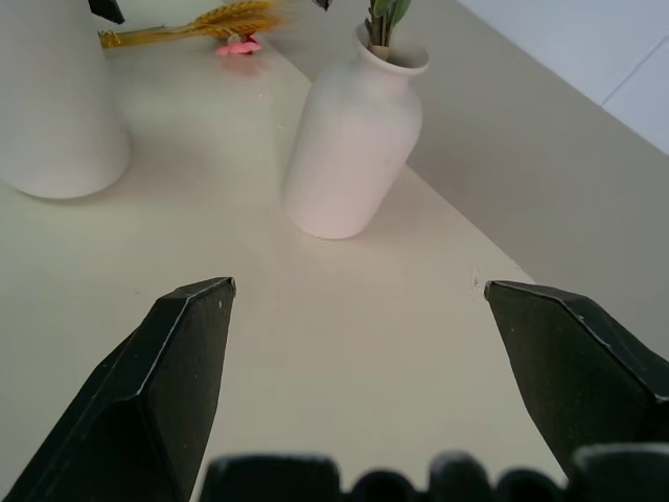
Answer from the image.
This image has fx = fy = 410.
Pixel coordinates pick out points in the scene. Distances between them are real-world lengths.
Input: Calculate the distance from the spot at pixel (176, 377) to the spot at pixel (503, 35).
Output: Looks like 28 inches.
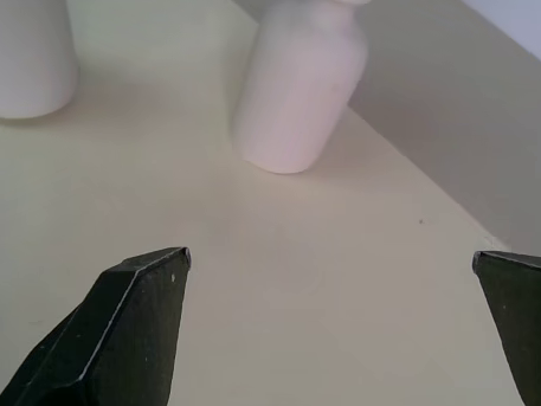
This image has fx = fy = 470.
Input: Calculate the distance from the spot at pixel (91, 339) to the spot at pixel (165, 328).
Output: Looks like 1 inch.
